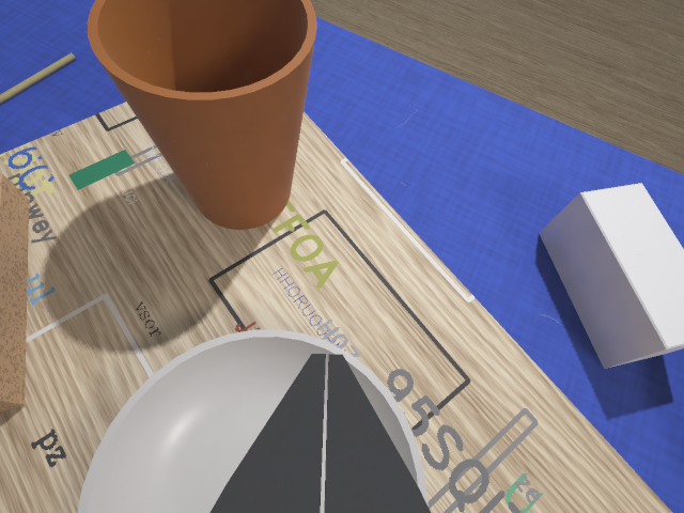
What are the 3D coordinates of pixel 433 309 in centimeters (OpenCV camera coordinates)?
(4.4, 2.5, 20.3)

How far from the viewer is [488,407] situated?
18.5 centimetres

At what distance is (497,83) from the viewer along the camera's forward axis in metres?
1.620

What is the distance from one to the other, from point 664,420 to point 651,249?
78 mm

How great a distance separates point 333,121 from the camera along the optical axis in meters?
0.251

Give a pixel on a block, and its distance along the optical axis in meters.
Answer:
(621, 273), 0.179 meters

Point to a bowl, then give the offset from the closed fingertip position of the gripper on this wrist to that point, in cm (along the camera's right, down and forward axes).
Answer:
[216,423], offset (-4.6, 4.1, 6.5)

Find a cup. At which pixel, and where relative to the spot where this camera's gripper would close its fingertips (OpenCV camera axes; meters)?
[221,128], offset (-0.035, -0.067, 0.033)

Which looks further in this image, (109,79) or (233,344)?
(109,79)

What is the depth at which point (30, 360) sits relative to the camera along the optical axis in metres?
0.177

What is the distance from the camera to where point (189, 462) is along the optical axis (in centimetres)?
16.2

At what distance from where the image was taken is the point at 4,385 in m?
0.160

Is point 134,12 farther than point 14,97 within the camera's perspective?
No

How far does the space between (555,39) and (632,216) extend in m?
1.965

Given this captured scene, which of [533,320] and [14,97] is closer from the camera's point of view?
[533,320]

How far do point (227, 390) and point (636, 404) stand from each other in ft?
0.597

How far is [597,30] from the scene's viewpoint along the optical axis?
1.819 meters

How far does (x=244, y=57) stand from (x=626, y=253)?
185mm

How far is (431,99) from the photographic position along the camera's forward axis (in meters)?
0.266

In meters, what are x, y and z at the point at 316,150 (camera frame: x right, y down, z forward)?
(-0.014, -0.060, 0.239)
